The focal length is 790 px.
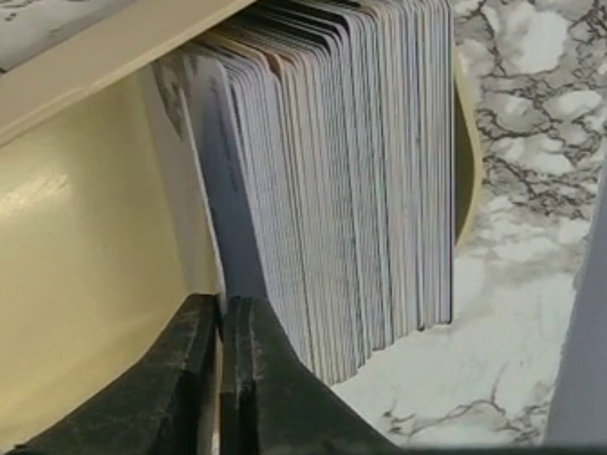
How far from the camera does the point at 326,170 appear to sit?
0.172 metres

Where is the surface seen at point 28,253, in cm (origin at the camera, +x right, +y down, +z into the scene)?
(-7.4, 0.7, 20.6)

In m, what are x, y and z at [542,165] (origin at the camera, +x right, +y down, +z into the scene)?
(0.086, -0.023, 0.289)

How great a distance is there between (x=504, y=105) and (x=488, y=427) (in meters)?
0.145

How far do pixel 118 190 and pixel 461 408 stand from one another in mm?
182

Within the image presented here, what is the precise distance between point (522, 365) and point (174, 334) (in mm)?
246

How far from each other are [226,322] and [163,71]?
0.253ft

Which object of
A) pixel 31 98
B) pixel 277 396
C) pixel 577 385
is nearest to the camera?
pixel 277 396

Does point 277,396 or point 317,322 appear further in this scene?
point 317,322

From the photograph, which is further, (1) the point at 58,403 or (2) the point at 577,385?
(2) the point at 577,385

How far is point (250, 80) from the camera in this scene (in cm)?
15.3

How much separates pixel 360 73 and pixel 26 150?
88 mm

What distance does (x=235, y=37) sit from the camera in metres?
0.166

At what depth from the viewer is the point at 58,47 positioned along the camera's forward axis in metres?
0.184

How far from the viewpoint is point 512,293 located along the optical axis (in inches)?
12.19

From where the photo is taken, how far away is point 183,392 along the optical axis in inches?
3.71

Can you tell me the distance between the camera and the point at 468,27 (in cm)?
24.8

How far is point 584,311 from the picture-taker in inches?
15.28

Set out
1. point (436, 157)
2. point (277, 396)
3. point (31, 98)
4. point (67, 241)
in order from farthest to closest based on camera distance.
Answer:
point (67, 241) → point (436, 157) → point (31, 98) → point (277, 396)

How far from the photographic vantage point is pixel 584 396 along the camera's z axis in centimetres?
39.9

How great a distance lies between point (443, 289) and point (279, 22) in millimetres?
79

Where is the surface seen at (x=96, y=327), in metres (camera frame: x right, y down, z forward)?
(-0.060, 0.029, 0.225)

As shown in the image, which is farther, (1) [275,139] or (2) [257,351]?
(1) [275,139]
